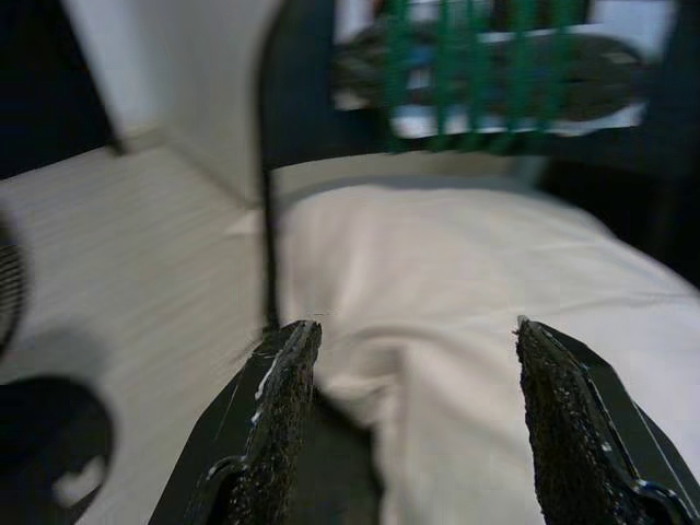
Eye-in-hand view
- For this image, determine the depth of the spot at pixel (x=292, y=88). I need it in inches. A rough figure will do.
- 15 in.
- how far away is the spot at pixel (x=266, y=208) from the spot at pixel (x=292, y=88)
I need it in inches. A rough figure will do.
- 5 in.
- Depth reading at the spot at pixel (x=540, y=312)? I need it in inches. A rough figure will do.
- 12 in.
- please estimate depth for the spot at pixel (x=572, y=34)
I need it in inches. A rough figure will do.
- 14 in.
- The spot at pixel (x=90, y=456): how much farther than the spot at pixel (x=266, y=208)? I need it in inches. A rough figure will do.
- 14 in.
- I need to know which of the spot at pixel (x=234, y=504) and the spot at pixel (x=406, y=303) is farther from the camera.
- The spot at pixel (x=406, y=303).
